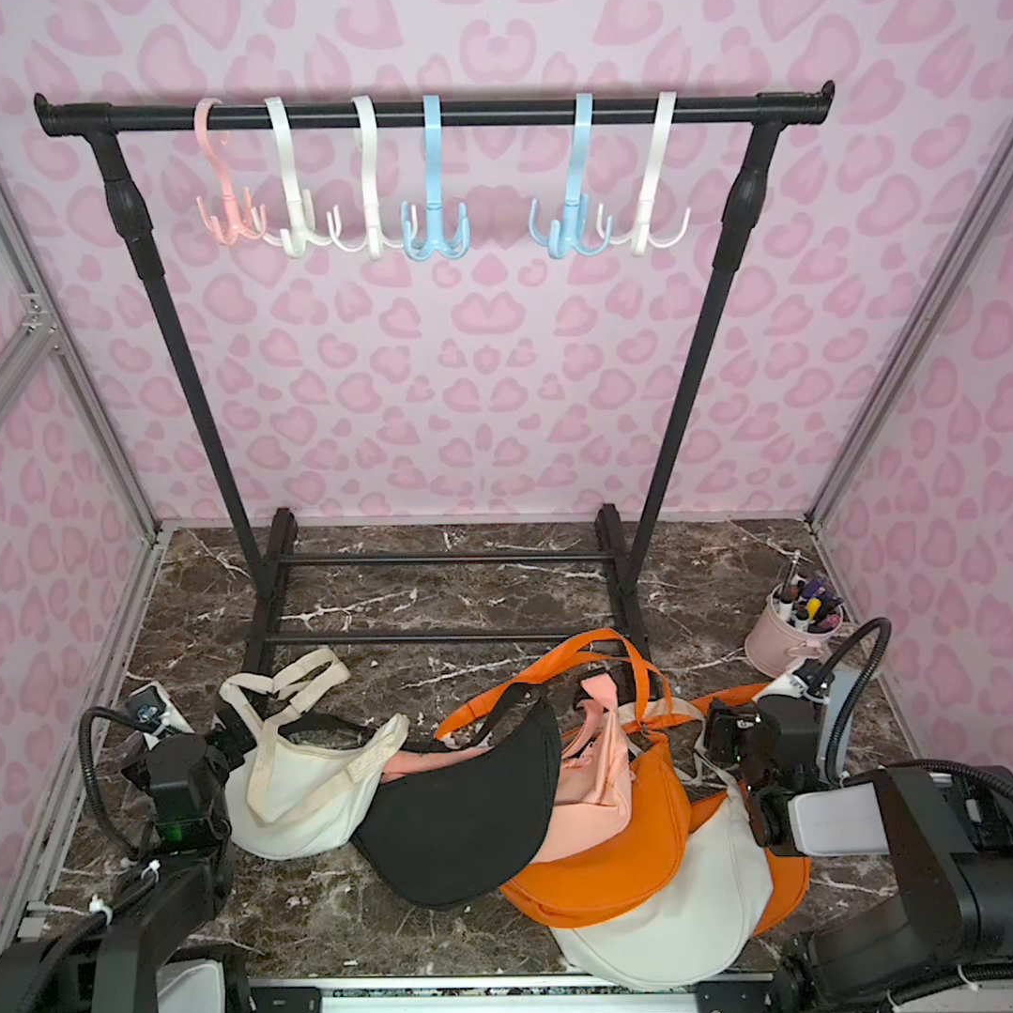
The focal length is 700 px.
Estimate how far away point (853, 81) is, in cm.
77.7
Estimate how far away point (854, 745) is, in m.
0.954
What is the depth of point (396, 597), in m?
1.131
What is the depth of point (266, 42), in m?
0.755
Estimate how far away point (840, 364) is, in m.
1.041
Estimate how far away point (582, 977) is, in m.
0.778
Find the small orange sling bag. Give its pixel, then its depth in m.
(634, 881), 0.791 m
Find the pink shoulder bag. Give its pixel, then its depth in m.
(594, 794), 0.820 m
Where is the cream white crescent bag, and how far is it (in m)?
(714, 907), 0.786 m
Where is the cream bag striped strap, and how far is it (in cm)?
(285, 796), 89.8 cm
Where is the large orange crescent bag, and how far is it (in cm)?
(790, 874), 79.9 cm
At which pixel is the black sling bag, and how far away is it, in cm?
(450, 826), 85.4 cm
